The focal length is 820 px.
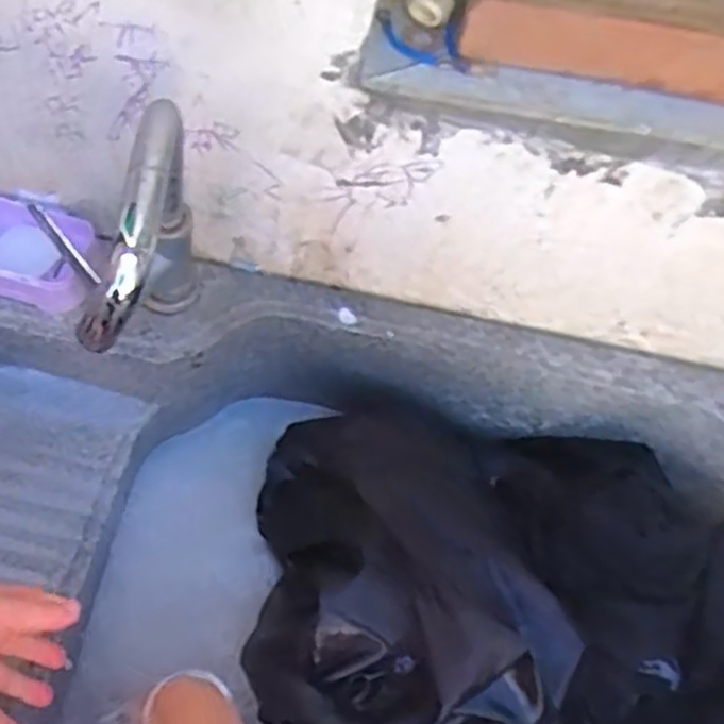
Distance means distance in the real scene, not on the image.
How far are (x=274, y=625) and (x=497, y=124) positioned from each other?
0.401 meters

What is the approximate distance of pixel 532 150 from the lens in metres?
0.594

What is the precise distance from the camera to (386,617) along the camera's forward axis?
582 millimetres

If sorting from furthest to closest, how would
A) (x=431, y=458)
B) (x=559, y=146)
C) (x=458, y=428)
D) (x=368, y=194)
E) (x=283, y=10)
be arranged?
(x=458, y=428)
(x=431, y=458)
(x=368, y=194)
(x=559, y=146)
(x=283, y=10)

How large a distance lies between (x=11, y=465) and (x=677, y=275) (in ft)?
1.828

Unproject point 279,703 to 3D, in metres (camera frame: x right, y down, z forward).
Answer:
(-0.061, 0.237, 0.586)

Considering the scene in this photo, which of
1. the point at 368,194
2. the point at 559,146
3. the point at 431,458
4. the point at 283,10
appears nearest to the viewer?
the point at 283,10

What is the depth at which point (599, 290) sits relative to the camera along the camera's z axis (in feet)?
2.336

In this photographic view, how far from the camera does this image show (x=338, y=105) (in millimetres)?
582

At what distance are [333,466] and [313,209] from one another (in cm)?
21.2

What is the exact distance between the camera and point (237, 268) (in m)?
0.739

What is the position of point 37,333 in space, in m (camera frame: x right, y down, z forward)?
(-0.279, -0.025, 0.670)

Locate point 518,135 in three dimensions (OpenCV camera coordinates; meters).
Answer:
(0.100, -0.154, 0.585)

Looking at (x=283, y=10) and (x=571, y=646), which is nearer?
(x=283, y=10)

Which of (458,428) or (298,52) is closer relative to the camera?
(298,52)

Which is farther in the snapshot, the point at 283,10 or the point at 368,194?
the point at 368,194

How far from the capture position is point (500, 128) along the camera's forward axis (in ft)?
1.908

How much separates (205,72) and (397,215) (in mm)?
188

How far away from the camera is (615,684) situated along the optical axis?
0.687 m

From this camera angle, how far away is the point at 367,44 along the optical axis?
554 mm

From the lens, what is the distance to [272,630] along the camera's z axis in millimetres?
641

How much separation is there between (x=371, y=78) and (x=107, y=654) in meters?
0.507

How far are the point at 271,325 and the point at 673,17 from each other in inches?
14.67
